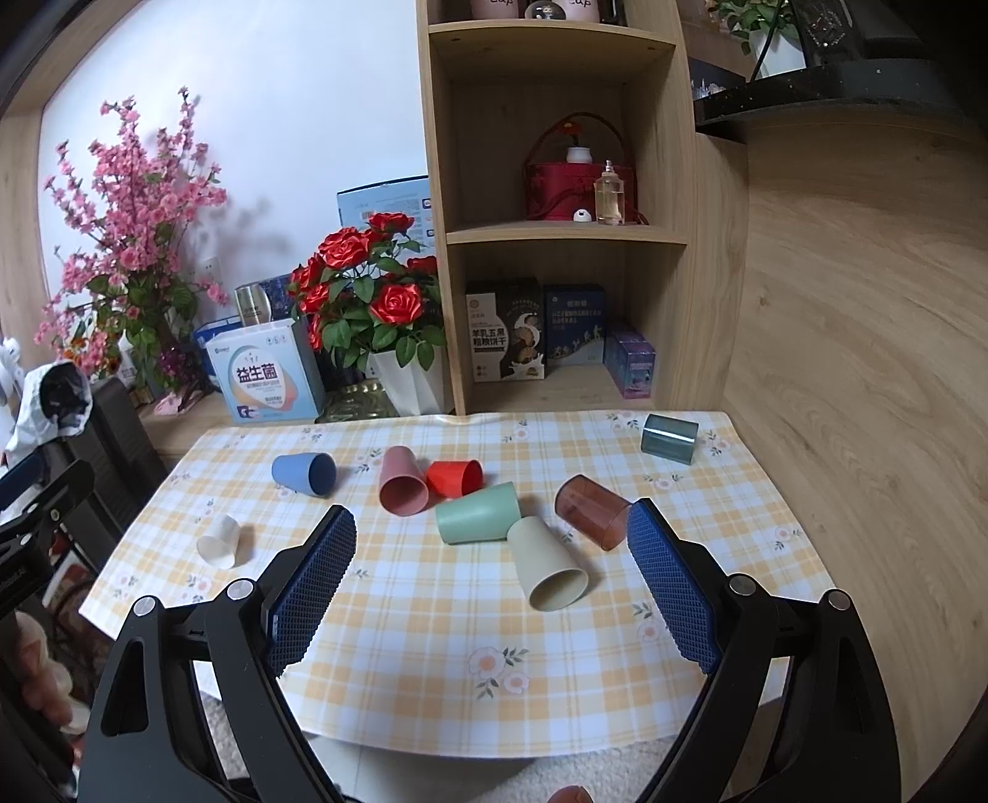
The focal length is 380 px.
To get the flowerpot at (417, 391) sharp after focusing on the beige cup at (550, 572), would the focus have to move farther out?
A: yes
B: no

A

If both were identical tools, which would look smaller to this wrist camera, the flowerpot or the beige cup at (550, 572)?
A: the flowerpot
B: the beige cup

A

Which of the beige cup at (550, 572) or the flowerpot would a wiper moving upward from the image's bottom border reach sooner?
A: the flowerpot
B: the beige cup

B

